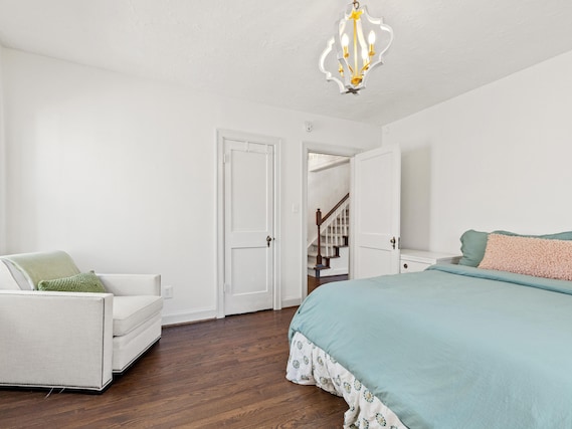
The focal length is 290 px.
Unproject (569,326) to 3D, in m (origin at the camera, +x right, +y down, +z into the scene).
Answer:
(1.17, 0.46, 1.18)

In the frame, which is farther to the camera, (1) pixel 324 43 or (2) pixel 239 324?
(2) pixel 239 324

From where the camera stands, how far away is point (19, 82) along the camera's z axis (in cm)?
252

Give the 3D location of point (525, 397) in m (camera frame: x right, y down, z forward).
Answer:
(0.72, 0.55, 0.87)

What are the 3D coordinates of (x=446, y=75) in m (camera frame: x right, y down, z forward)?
(1.55, -1.34, 2.79)

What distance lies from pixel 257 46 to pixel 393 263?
262 cm

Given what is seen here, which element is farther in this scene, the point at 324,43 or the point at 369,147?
the point at 369,147

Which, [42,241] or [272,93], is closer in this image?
[42,241]

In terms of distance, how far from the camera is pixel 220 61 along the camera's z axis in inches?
102

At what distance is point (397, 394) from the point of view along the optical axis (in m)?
1.20

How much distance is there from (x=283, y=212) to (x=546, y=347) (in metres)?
2.83

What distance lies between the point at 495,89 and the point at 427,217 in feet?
4.97

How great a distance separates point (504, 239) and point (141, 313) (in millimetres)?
2931

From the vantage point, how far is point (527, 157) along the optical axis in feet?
8.67

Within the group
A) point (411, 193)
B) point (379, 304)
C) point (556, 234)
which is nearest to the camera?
point (379, 304)

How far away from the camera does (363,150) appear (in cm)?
414

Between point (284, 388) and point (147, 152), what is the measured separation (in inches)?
97.8

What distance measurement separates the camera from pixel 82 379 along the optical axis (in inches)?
72.9

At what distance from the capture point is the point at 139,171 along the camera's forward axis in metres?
2.93

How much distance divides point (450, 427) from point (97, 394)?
6.56 ft

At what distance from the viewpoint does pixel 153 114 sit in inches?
118

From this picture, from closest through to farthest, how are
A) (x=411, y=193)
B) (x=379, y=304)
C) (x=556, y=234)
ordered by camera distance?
(x=379, y=304) < (x=556, y=234) < (x=411, y=193)

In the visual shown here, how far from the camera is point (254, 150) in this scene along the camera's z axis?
3.47m
